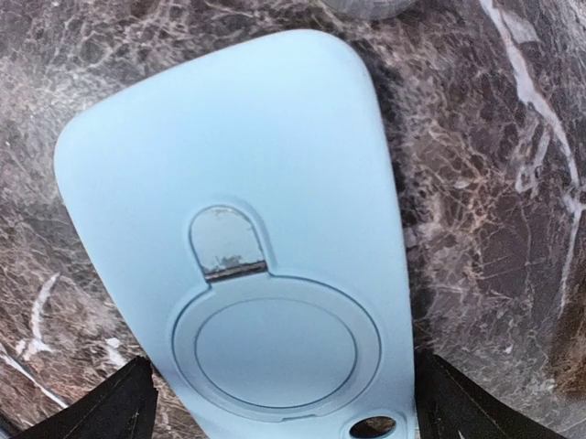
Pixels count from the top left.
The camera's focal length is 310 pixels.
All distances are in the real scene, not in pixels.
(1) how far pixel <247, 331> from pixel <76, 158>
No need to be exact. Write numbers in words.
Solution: Two inches.
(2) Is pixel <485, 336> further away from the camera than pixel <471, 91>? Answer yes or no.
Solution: Yes.
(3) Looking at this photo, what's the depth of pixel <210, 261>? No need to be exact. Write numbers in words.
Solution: Three inches.
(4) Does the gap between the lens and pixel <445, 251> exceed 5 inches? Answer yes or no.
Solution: No.
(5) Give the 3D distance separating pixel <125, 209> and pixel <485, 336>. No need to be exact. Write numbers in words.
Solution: Five inches.
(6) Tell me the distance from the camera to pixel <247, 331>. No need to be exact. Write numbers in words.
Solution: Three inches.
